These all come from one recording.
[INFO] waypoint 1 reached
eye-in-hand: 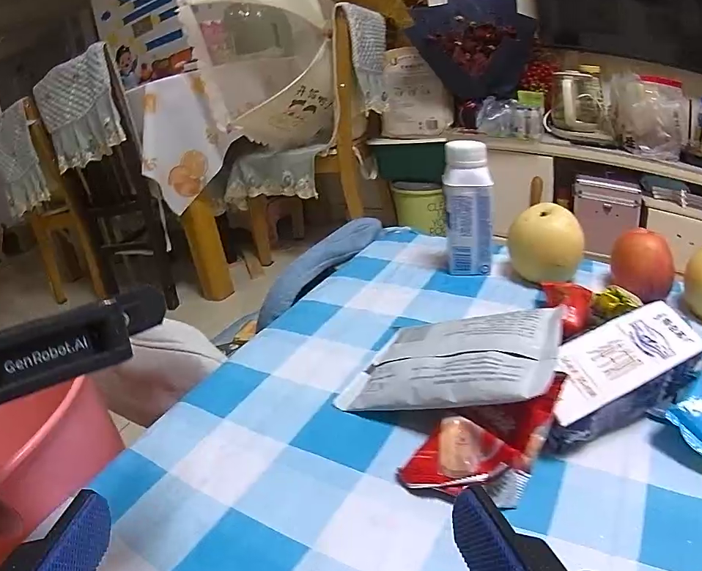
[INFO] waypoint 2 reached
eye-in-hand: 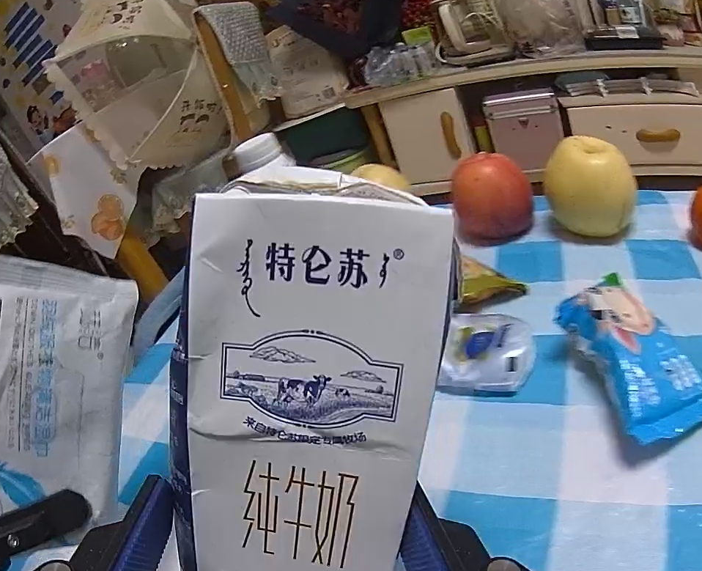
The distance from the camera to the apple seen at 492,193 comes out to 345 millimetres.
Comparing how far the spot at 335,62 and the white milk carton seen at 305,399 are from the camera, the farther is the spot at 335,62.
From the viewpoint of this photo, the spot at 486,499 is 189 millimetres away.
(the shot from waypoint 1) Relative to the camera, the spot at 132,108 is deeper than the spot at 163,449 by 902 millimetres.
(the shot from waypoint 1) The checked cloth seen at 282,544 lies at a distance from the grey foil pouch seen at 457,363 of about 142 millimetres.
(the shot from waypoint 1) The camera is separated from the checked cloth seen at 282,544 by 201 millimetres.
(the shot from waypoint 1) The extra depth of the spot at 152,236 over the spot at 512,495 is 1196 millimetres.
